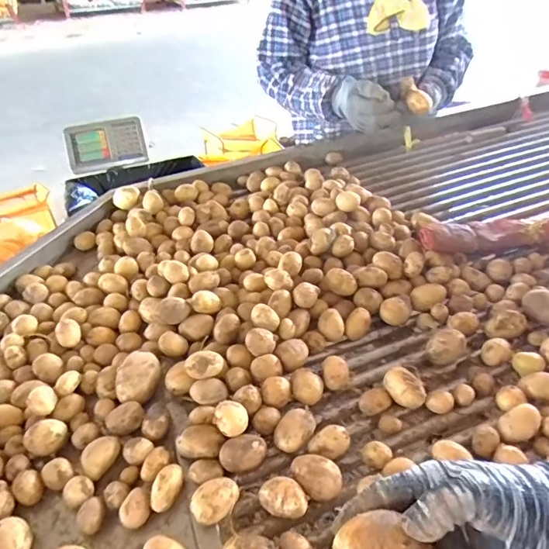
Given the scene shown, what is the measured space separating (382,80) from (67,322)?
0.847 meters

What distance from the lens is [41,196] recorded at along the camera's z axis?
4.950ft

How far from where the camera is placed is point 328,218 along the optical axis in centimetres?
84.4

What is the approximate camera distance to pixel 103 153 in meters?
1.491

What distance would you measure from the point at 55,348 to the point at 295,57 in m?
0.840

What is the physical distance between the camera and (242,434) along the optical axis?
0.520m

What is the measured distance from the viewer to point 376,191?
96.2 centimetres

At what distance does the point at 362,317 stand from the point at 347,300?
52mm

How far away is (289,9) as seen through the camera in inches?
40.51

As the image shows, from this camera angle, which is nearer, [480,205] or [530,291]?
[530,291]

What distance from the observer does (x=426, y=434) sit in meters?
0.539

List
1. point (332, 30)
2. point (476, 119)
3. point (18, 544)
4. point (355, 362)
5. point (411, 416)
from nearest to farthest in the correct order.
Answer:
point (18, 544) < point (411, 416) < point (355, 362) < point (332, 30) < point (476, 119)

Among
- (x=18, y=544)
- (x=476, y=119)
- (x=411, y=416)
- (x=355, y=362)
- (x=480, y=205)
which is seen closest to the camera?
(x=18, y=544)

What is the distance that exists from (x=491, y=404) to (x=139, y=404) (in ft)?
1.453

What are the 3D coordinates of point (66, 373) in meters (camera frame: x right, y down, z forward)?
(-0.280, 0.133, 0.602)

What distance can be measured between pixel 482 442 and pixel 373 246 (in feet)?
1.192

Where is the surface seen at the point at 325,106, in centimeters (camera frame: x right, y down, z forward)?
(11.1, -36.8, 98.2)

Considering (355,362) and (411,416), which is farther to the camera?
(355,362)

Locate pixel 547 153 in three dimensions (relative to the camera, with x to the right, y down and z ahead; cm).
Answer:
(64.6, -28.7, 105.8)

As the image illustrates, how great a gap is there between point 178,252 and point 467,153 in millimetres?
719

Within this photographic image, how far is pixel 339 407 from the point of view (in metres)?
0.574

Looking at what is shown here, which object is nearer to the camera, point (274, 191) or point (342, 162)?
point (274, 191)

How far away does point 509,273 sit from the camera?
696 millimetres
